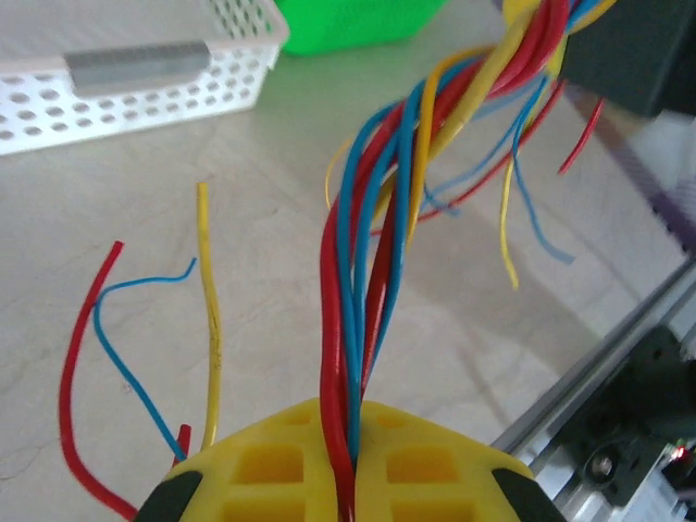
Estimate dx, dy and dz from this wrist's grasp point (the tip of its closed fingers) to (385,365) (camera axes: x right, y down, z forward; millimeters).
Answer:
(31, 41, 223)

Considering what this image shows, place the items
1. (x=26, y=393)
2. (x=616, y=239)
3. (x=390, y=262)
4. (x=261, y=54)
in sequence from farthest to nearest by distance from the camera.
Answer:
(x=616, y=239) → (x=261, y=54) → (x=26, y=393) → (x=390, y=262)

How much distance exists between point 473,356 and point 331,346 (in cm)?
30.6

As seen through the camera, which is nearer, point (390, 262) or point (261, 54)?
point (390, 262)

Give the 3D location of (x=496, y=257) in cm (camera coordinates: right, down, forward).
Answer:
(14.5, -0.5, 40.0)

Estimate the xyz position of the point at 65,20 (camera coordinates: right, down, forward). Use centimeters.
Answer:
(-21.4, -18.8, 32.8)

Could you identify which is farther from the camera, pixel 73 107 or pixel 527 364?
pixel 527 364

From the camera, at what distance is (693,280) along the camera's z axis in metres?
0.499

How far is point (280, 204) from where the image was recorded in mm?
337

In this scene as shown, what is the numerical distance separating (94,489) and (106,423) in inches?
1.31

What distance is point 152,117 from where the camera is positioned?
1.017 feet

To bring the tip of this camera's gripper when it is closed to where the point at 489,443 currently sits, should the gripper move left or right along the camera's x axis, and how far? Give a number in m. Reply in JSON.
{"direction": "right", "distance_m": 0.111}

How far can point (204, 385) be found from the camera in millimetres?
267

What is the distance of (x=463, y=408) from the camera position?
1.066 ft

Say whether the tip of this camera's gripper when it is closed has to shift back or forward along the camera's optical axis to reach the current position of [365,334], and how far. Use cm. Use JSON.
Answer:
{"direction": "back", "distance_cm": 2.0}

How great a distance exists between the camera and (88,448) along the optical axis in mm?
233

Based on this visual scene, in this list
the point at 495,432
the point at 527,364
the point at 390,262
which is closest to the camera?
the point at 390,262

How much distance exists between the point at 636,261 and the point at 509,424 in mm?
278

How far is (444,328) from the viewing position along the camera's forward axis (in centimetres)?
34.7

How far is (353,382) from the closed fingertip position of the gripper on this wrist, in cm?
2.9

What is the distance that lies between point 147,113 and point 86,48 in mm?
87

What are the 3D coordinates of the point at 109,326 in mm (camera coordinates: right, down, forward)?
(-142, 39, 260)

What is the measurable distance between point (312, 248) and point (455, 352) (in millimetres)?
141

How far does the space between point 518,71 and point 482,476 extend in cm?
6.5

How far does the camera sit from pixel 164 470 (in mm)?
241

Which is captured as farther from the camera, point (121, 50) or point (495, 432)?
point (495, 432)

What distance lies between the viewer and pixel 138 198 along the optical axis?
0.977 ft
